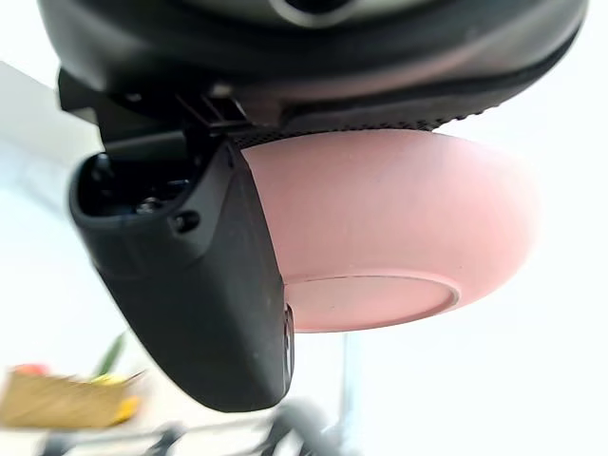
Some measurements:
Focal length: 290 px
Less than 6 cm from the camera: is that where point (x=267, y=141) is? no
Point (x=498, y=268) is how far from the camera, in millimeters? It's about 102 mm away.
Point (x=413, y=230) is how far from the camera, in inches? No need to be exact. That's 3 in.
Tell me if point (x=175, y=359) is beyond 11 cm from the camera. no
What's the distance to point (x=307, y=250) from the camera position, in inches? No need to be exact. Estimated at 3 in.
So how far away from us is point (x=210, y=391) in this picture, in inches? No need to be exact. 3 in, roughly.
